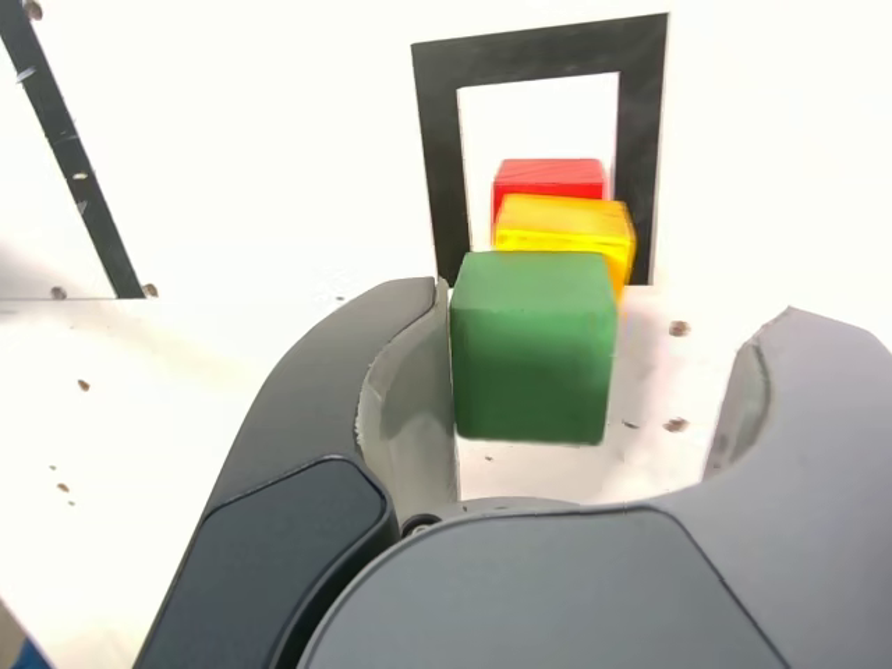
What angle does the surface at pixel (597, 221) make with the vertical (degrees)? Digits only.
1
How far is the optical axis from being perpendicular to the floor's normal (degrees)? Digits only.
59
